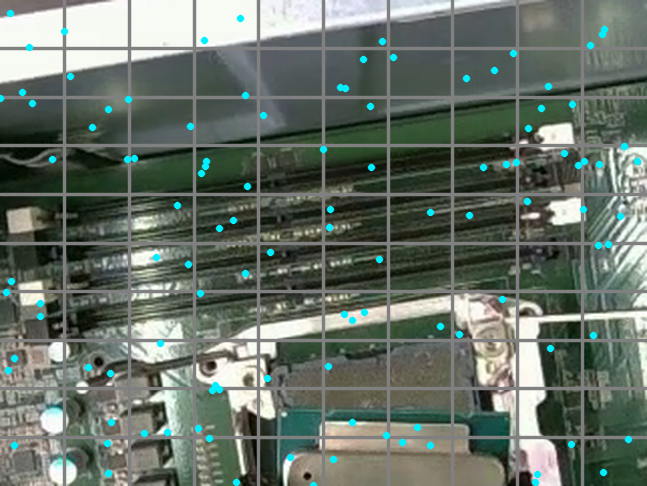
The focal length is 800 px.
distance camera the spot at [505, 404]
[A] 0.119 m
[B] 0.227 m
[B] 0.227 m
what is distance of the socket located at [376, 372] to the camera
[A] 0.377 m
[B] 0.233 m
[B] 0.233 m
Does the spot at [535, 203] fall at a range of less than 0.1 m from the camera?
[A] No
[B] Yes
[A] No
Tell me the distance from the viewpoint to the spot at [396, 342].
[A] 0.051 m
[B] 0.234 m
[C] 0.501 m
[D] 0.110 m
[B] 0.234 m
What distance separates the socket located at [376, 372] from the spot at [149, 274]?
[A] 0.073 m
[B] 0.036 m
[A] 0.073 m
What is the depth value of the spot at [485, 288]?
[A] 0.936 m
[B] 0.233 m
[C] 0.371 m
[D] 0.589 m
[B] 0.233 m
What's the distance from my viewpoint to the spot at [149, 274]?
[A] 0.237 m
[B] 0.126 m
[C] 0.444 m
[A] 0.237 m
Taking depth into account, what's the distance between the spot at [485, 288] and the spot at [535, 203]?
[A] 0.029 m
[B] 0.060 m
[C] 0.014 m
[A] 0.029 m
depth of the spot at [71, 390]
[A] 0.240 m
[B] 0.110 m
[A] 0.240 m
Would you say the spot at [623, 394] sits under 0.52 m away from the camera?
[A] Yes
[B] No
[A] Yes
